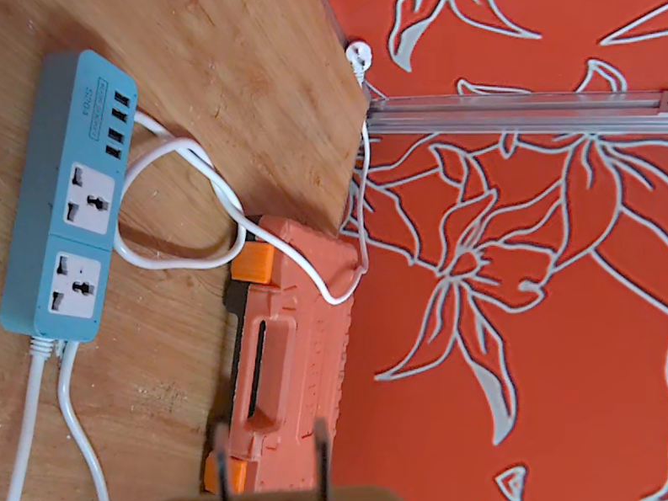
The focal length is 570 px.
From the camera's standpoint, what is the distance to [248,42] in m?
0.537

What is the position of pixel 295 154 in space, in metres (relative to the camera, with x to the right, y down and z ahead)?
(-0.046, -0.095, 0.639)

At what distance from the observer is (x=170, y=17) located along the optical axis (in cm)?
43.9

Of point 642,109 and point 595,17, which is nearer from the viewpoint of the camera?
point 595,17

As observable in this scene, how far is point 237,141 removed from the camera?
53.2 cm

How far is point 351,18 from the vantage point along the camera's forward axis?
2.436 ft

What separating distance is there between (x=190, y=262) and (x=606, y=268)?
1.707 ft

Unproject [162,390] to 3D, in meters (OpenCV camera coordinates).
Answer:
(-0.144, 0.110, 0.451)

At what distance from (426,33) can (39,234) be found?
568mm

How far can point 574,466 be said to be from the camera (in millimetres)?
649

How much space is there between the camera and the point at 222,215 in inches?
20.38

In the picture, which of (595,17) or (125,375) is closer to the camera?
(125,375)

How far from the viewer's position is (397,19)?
0.735m

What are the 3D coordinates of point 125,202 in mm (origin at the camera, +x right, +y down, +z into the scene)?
(-152, -31, 403)

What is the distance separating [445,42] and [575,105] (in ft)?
0.627

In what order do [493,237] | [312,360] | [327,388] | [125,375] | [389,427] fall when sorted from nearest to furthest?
[125,375]
[312,360]
[327,388]
[389,427]
[493,237]

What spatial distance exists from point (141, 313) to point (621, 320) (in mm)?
555

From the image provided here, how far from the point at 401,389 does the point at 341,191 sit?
256mm

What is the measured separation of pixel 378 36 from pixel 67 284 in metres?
0.559

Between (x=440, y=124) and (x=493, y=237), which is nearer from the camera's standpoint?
(x=493, y=237)

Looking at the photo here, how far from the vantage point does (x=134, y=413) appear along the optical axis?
0.420m

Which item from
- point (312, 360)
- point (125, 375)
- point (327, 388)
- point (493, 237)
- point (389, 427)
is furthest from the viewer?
point (493, 237)

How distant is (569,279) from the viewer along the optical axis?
0.736 metres
